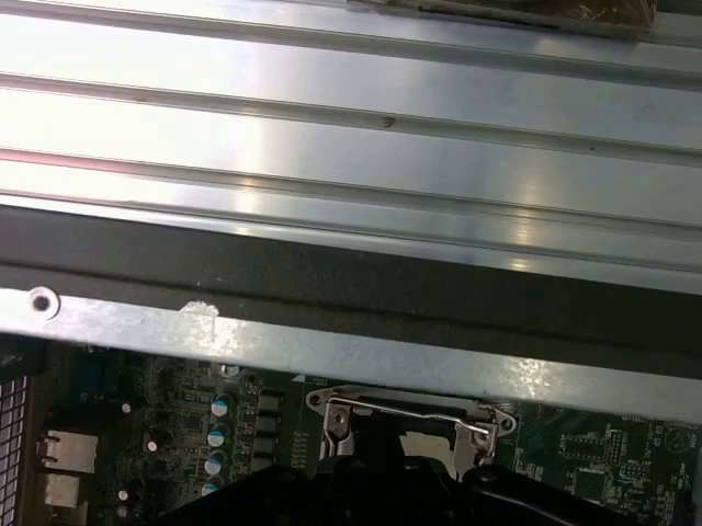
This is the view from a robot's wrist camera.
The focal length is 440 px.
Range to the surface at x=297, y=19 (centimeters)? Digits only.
23.0
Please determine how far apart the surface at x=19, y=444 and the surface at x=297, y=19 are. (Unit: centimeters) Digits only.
23.9
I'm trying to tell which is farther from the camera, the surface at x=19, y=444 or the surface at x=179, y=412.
surface at x=179, y=412
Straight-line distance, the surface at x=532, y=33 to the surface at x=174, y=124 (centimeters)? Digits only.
19.8
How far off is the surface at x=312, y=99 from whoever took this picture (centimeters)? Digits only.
23.3
